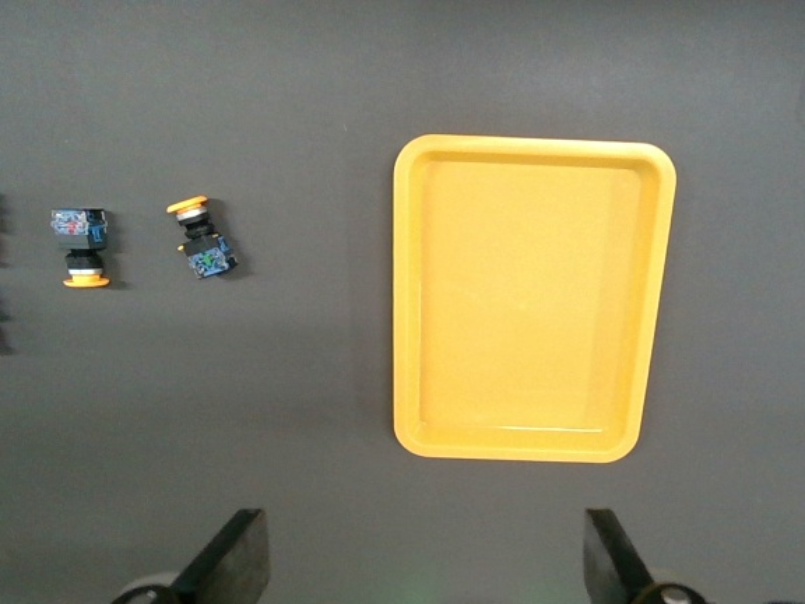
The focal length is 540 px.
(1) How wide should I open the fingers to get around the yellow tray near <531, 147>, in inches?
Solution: 10.5 in
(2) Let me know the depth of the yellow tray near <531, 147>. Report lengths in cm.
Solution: 50.4 cm
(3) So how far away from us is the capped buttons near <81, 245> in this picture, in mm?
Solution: 535 mm
